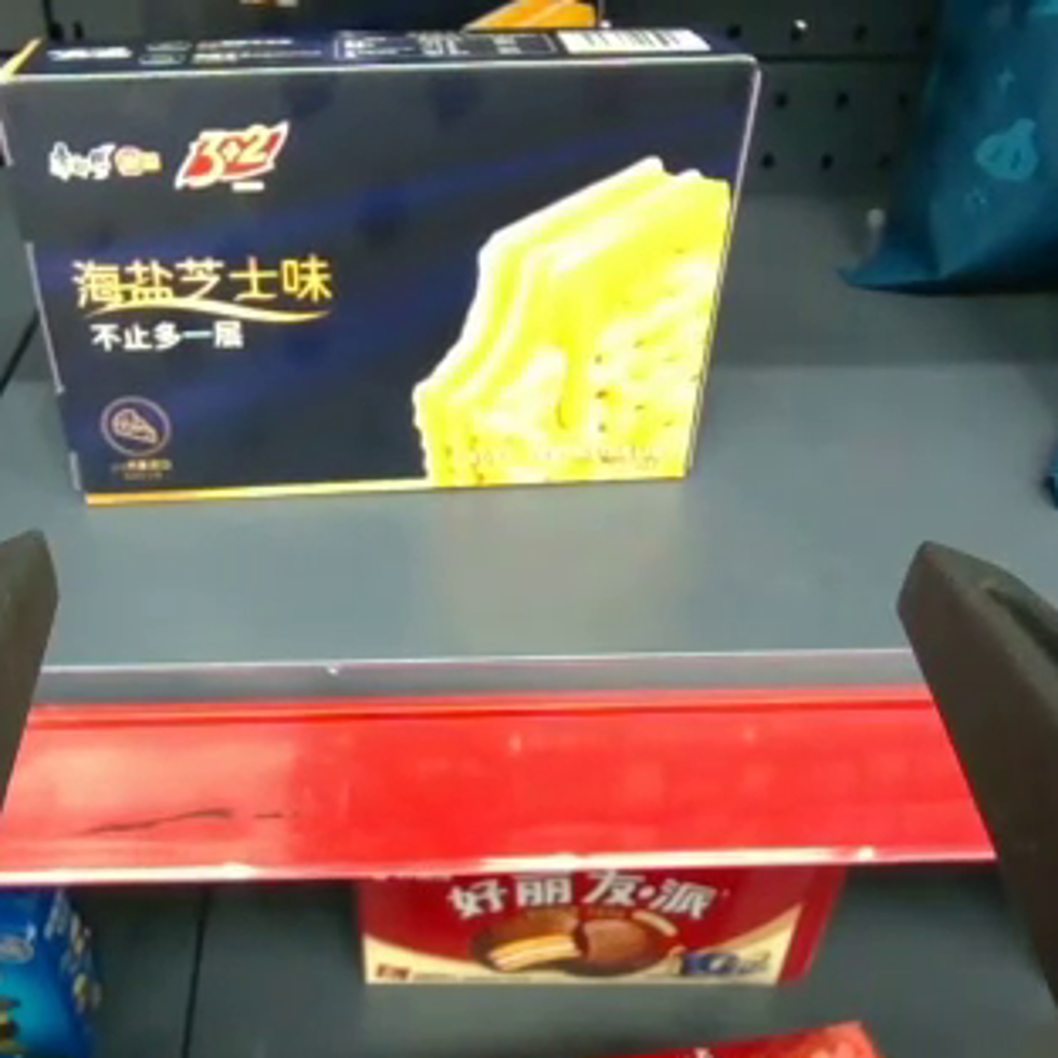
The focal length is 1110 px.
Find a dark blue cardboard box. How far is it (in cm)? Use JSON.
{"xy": [383, 275], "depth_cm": 28.1}
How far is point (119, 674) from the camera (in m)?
0.245
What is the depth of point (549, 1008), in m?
0.600
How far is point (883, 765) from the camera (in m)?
0.256
